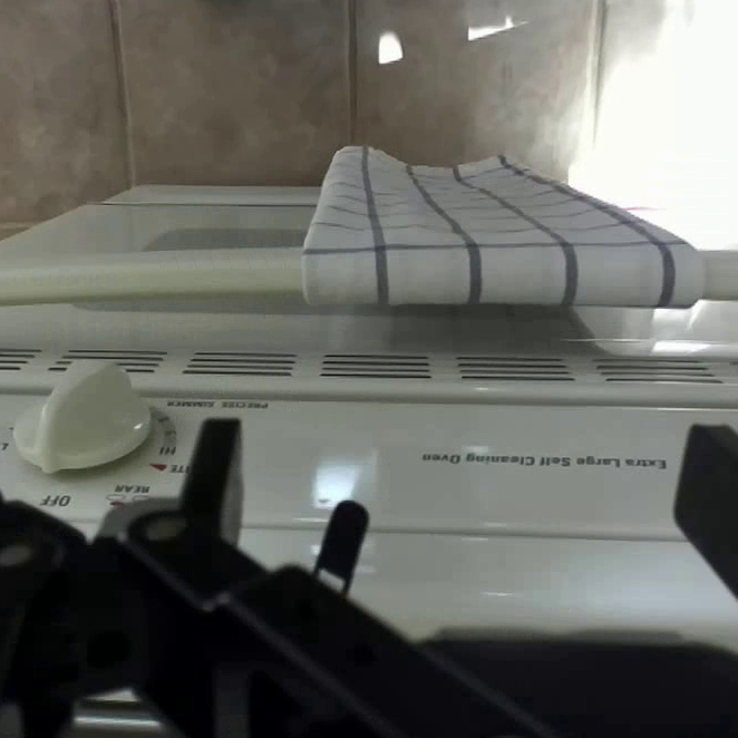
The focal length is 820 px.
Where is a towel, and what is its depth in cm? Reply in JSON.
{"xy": [476, 231], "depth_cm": 38.0}
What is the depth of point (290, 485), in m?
0.291
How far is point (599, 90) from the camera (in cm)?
105.0
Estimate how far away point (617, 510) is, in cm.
27.8
